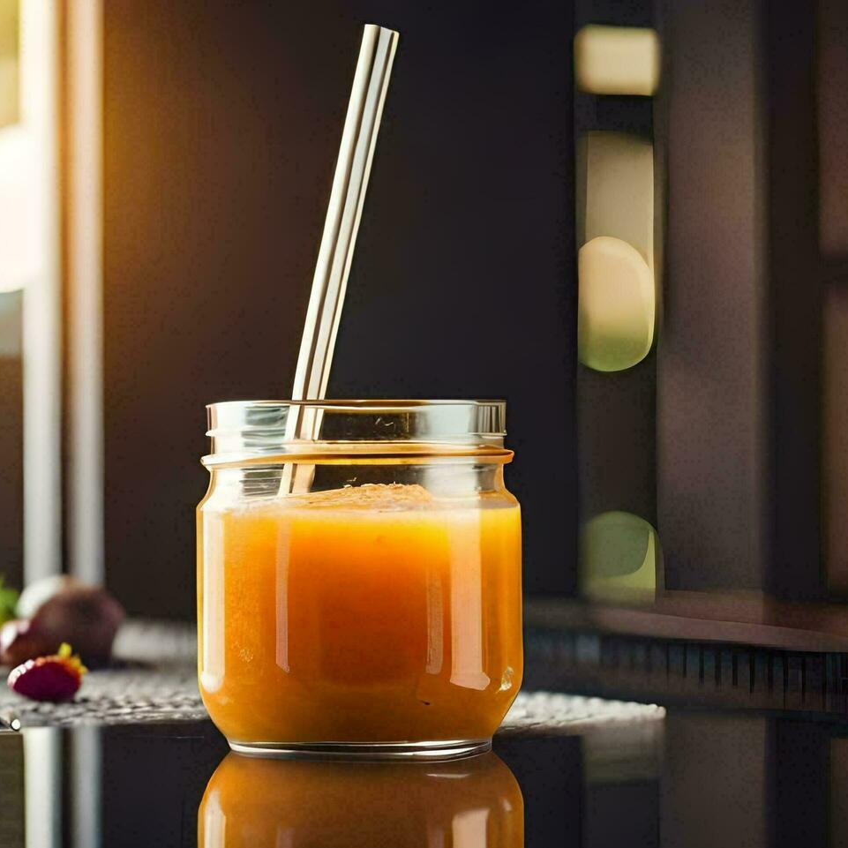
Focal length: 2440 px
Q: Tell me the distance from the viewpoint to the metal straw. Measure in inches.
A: Somewhere near 24.6 inches.
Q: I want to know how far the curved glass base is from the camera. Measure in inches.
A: I'd estimate 23.9 inches.
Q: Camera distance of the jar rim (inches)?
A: 24.1 inches.
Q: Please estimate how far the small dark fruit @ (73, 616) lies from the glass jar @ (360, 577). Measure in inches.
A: 17.3 inches
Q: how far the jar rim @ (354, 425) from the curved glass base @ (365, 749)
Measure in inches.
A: approx 3.2 inches
